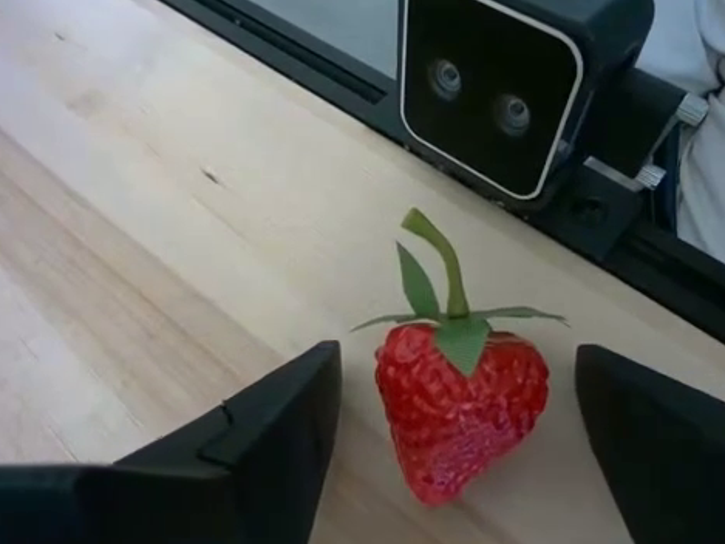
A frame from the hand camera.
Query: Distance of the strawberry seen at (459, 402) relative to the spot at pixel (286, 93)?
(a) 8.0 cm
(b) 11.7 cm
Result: (b) 11.7 cm
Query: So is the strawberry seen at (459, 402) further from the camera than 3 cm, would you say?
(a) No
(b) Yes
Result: (b) Yes
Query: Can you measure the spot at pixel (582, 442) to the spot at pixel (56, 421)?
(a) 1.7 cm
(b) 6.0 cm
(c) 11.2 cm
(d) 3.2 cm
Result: (c) 11.2 cm
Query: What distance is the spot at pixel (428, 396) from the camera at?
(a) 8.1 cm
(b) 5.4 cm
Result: (a) 8.1 cm
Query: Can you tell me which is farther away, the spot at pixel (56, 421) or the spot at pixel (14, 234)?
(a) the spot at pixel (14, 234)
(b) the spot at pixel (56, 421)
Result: (a) the spot at pixel (14, 234)
